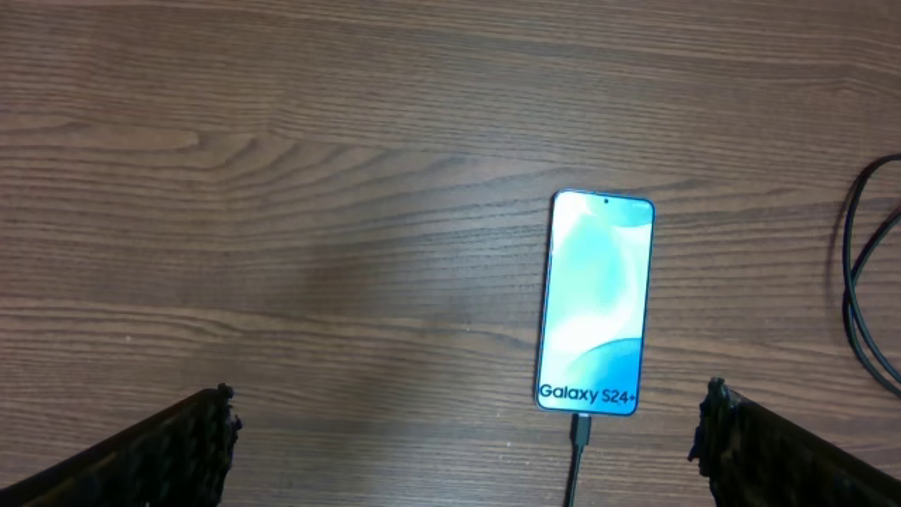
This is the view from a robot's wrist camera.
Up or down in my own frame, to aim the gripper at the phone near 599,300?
Down.
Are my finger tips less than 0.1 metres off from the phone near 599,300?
No.
